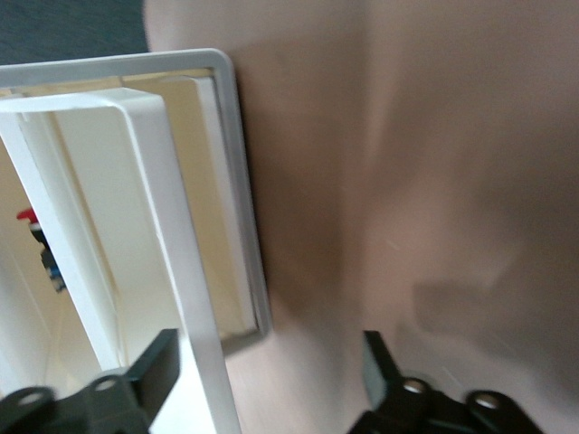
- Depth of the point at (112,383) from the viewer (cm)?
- I'd say 10.8 cm.
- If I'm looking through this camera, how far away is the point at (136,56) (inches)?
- 9.3 in or so.
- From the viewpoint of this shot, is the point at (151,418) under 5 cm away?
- No.
